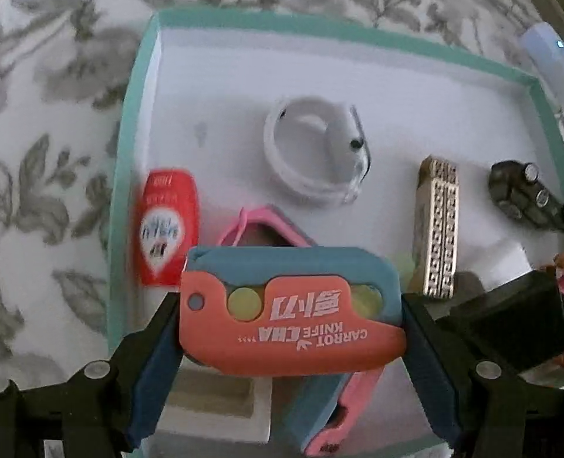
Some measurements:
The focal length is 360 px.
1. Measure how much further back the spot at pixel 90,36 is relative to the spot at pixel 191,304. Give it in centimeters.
8.4
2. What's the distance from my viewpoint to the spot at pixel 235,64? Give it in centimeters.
20.0
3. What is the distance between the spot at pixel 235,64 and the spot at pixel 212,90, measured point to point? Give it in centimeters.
2.3
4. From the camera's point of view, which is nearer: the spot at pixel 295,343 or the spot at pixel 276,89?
spot at pixel 295,343
